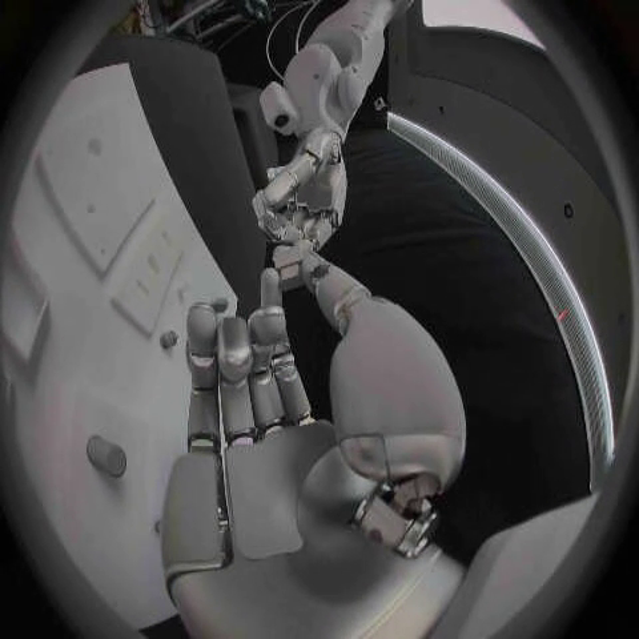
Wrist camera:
[request] In this picture, how far from the camera is the point at <240, 236>? Report lengths in cm.
[reply] Approximately 43.7 cm.
[request] Of the point at <160, 345> and the point at <417, 298>, which lies nearer to the camera?
[reply] Should be the point at <160, 345>.
[request] Depth-wise, how much farther is the point at <429, 232> than the point at <209, 139>? Report lengths in cm.
[reply] About 67.3 cm further away.
[request] Find the real distance, not the image one, between the point at <417, 298> and the point at <240, 236>. Report lengths in cm.
[reply] That's roughly 77.6 cm.
